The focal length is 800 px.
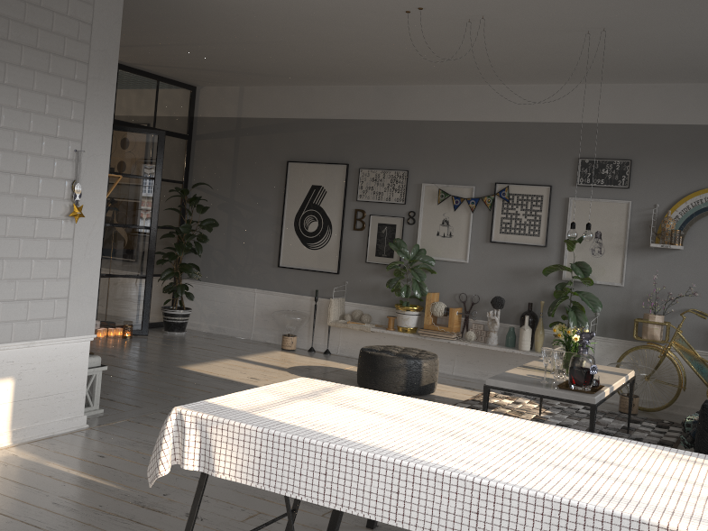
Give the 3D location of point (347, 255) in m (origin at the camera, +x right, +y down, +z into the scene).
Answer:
(-0.07, -0.11, 8.87)

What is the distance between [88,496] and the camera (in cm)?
397

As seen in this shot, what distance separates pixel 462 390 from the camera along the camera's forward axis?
7.44m

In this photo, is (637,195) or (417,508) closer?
(417,508)

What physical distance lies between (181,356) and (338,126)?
305 centimetres

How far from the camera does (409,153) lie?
850 cm

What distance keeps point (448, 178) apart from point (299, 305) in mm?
2283

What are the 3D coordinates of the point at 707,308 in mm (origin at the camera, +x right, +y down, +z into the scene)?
(3162, 386, 7108)

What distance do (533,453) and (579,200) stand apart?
18.2 feet

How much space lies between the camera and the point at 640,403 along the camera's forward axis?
24.2 ft

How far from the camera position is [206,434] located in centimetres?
257

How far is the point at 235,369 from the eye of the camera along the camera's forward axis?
24.8 ft

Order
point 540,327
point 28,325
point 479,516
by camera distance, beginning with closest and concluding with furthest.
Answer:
point 479,516, point 28,325, point 540,327

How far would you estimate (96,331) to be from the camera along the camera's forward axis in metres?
8.70

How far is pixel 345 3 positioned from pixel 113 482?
349 centimetres

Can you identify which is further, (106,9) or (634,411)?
(634,411)

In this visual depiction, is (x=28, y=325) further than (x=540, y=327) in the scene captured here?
No

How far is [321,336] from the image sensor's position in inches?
355

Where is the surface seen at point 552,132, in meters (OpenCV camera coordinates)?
(1.95, -1.31, 7.77)

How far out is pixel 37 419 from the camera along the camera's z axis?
15.9 ft

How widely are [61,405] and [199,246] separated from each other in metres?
4.39

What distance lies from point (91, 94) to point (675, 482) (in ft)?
13.1

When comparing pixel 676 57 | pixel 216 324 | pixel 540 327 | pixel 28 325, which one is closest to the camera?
pixel 28 325
